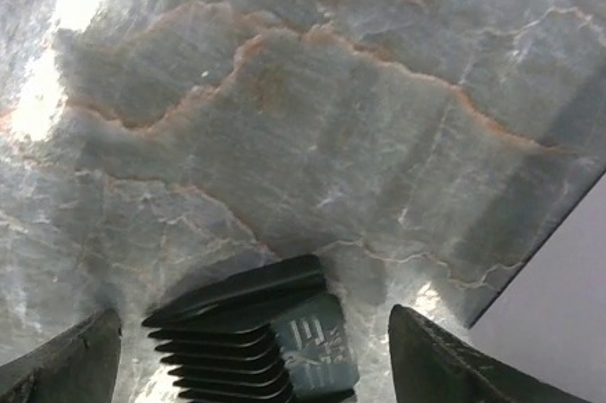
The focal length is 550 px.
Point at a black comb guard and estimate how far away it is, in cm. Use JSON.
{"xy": [253, 346], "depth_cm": 13.8}
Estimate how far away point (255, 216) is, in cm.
14.0
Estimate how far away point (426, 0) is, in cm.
11.8
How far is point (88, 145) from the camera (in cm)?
12.7
